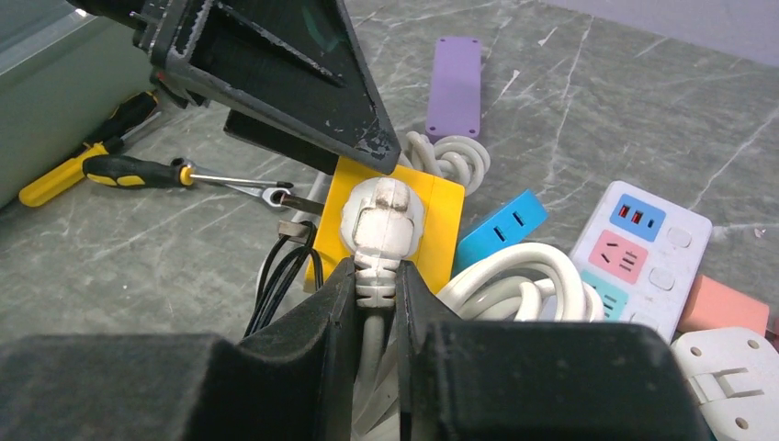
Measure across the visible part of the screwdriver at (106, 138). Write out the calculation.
Physical size ≈ 15.8 cm
Edge pixels: (28, 206), (155, 97)
Size in pixels = √((155 − 28)² + (206 − 97)²) = 167 px
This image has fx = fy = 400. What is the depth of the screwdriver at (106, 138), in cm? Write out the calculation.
Distance = focal length × physical size / size in pixels = 400 × 15.8 / 167 = 37.8 cm
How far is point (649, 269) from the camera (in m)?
0.281
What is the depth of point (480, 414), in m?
0.030
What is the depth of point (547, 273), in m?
0.140
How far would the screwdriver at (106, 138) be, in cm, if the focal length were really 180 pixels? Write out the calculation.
Distance = focal length × physical size / size in pixels = 180 × 15.8 / 167 = 17.0 cm
